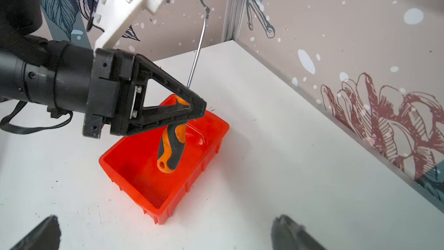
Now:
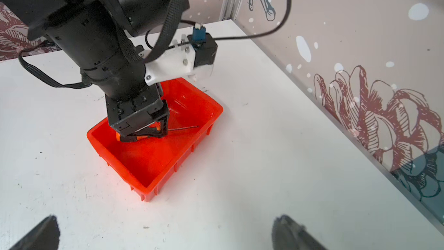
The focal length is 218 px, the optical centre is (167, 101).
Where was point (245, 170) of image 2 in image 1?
[258, 187]
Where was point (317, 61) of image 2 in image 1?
[322, 72]
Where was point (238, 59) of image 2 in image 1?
[242, 76]
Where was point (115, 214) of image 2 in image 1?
[129, 239]
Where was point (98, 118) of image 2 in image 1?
[109, 144]
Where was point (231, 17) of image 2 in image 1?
[233, 37]
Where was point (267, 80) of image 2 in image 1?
[273, 94]
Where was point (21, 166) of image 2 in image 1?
[38, 196]
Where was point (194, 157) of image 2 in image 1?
[206, 176]
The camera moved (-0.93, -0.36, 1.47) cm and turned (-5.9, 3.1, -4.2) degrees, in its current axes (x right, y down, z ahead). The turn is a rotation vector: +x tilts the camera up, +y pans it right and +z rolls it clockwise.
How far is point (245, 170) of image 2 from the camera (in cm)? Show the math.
Match in image 1: (258, 187)
Lens distortion: small, but non-square pixels can throw off triangulation
Depth by eye ≈ 37.5 cm
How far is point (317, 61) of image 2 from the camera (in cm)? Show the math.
Match in image 1: (322, 72)
Lens distortion: small
With the camera's turn undone = (322, 72) rotated by (5.9, -3.1, 4.2) degrees = (310, 61)
Shift in x = 310 − 317 = -7 px, too small to triangulate
Depth by eye ≈ 50.2 cm
